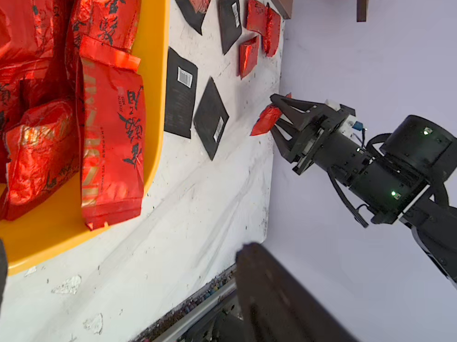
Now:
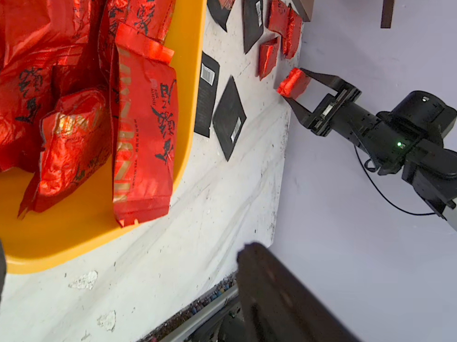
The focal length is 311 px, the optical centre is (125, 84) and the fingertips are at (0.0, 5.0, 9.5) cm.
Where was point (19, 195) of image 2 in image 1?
out of view
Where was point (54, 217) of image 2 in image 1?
[26, 224]
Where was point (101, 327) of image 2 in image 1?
[88, 330]
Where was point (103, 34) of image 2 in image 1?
[69, 47]
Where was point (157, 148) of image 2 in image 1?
[125, 153]
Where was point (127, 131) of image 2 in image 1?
[93, 139]
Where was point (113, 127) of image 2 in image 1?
[80, 135]
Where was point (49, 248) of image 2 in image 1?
[18, 254]
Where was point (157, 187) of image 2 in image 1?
[127, 190]
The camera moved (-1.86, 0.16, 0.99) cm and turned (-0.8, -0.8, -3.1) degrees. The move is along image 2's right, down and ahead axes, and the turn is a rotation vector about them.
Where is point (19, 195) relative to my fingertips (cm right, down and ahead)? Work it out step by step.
Match in image 1: out of view, so can't triangulate
Depth ≈ 16.7 cm
Right of the camera ≈ -5.7 cm
Down from the camera ≈ 5.6 cm
Offset = (right, down, depth) - fingertips = (-5.7, 5.6, 16.7) - (0.0, 5.0, 9.5) = (-5.7, 0.6, 7.2) cm
Between the fingers? no
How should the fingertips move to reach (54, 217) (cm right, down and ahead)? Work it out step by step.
Match in image 1: (26, 224)
Lens distortion: small
With the camera's turn undone = (26, 224) rotated by (0.8, 0.8, 3.1) degrees = (24, 213)
Shift in x = 24 - 54 = -30 px
Pixels from centre = 24 - 125 = -101 px
Depth = (focal length × move right - pixels from centre × move ahead) / shift = (311 × (-1.86) - (-101) × 0.99) / (-30) = (-578.46 - (-99.99)) / (-30) = -478.47 / (-30) = 15.9 cm
Right of the camera ≈ -3.6 cm
Down from the camera ≈ 6.4 cm
Offset = (right, down, depth) - fingertips = (-3.6, 6.4, 15.9) - (0.0, 5.0, 9.5) = (-3.6, 1.4, 6.4) cm
Between the fingers? no
